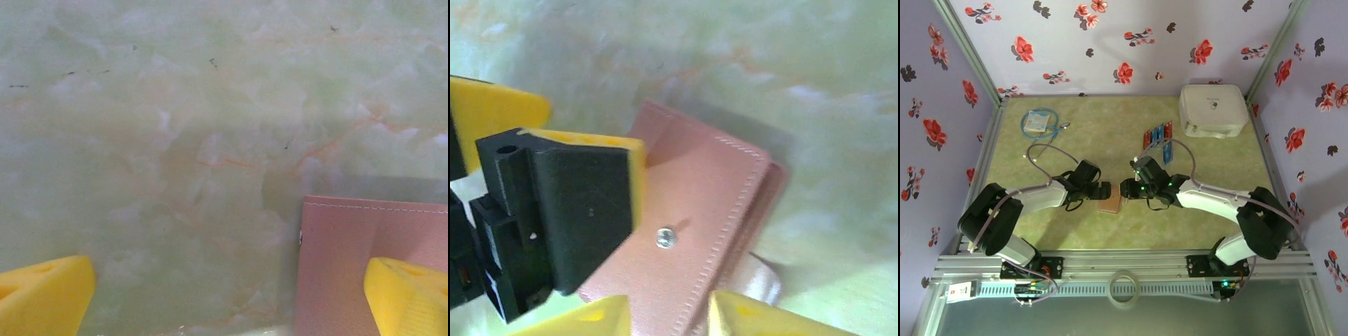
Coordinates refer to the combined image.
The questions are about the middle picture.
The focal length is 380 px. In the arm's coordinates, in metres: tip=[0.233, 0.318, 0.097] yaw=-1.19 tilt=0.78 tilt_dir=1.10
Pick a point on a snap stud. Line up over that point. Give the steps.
Snap stud: pixel (666, 237)
Where the gripper would land: (776, 265)
Gap right in the picture ≈ -0.045 m
Gap up in the picture ≈ 0.012 m
Picture right, in the arm's axes = (cos(yaw), sin(yaw)) = (cos(-1.19), sin(-1.19)) = (0.372, -0.928)
Picture up, in the arm's axes = (-sin(yaw), cos(yaw)) = (0.928, 0.372)
Move = gap right × picture right + gap up × picture up = -0.045 × (0.372, -0.928) + 0.012 × (0.928, 0.372) = (-0.006, 0.046) m
Target = tip + move = (0.233, 0.318) + (-0.006, 0.046) = (0.227, 0.364) m
Length of the move = √((-0.006)² + 0.046²) = 0.046 m
Lined up to begin with (within 0.02 m)? 0.046 ≥ 0.02, so no
